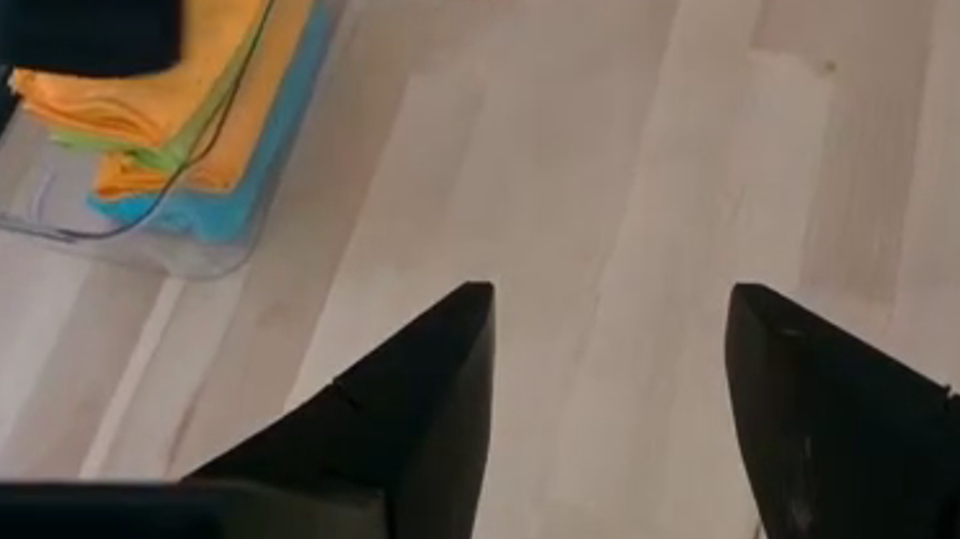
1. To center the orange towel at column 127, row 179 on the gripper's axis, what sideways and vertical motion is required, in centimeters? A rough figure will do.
22 cm to the left and 8 cm down
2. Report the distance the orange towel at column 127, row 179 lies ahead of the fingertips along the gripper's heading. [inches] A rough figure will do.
12 in
